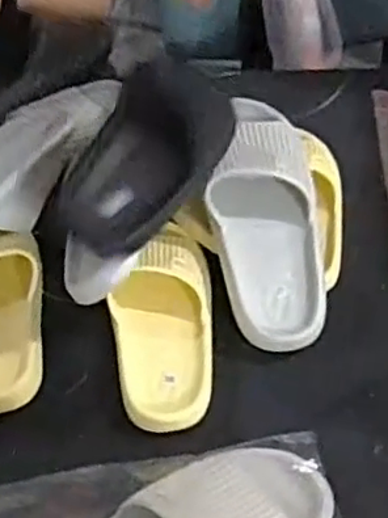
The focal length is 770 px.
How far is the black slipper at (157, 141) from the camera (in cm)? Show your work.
Opposite edges: (204, 71), (93, 252)
Actual size across the view ≈ 20.2 cm
Size in the image = √((204 − 93)² + (252 − 71)²) = 212 px
Depth = focal length × actual size / size in the image = 770 × 20.2 / 212 = 73.4 cm
